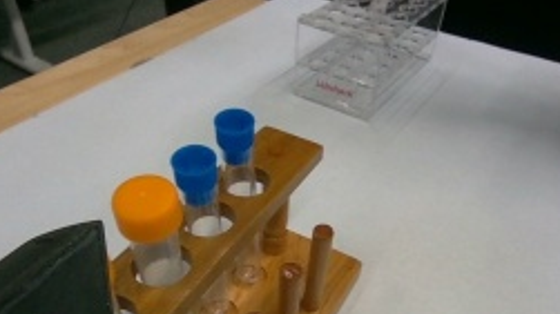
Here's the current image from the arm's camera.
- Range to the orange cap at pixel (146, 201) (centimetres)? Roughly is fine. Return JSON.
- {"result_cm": 15}
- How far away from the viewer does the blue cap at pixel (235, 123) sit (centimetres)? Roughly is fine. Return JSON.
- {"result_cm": 19}
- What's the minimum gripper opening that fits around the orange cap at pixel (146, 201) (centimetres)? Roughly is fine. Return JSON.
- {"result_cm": 2}
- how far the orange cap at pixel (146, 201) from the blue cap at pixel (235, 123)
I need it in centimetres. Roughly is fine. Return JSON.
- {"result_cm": 6}
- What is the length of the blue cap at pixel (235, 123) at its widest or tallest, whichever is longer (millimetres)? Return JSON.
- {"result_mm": 21}
